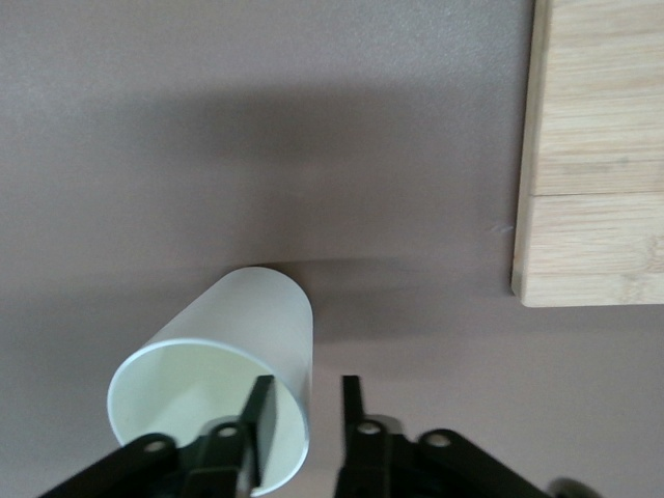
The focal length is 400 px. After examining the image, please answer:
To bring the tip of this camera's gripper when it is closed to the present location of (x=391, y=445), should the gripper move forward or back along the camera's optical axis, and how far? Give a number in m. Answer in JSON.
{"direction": "back", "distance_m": 0.052}

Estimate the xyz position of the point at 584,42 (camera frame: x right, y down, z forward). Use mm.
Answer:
(92, -77, 147)

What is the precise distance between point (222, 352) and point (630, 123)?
0.205 meters

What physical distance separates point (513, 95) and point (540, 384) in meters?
0.154

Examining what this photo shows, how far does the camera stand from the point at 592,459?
0.784 feet

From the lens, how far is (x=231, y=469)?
9.2cm

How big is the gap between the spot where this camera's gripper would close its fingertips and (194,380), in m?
0.058

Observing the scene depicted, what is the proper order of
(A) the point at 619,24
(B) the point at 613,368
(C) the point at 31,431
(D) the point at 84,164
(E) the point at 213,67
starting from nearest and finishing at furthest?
(A) the point at 619,24 < (E) the point at 213,67 < (D) the point at 84,164 < (B) the point at 613,368 < (C) the point at 31,431

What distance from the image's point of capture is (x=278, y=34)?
6.50 inches

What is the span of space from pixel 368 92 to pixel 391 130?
19mm

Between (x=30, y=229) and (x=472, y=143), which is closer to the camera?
(x=472, y=143)

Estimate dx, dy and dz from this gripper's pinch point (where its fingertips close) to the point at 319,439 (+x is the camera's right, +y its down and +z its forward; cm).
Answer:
(0.1, 5.8, 8.6)

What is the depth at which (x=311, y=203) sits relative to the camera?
19.2cm

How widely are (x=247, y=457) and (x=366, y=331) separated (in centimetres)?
11.6

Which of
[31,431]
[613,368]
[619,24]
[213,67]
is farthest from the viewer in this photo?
[31,431]

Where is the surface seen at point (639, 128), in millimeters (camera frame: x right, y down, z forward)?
(120, -48, 156)

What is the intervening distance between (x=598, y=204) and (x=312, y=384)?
170 millimetres

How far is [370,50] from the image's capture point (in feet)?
0.540

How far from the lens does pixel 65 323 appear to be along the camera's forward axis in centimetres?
23.0

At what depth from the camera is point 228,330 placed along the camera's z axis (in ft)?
0.461

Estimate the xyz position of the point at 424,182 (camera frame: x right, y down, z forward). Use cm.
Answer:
(4.1, -3.1, 18.4)

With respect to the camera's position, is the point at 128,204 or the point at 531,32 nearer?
the point at 531,32

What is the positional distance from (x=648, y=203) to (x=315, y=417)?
0.202 metres

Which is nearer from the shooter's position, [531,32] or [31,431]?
[531,32]

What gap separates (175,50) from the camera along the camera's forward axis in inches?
6.70

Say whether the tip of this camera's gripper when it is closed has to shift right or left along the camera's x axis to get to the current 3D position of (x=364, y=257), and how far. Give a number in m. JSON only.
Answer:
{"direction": "right", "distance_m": 0.026}

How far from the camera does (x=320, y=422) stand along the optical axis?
9.61 inches
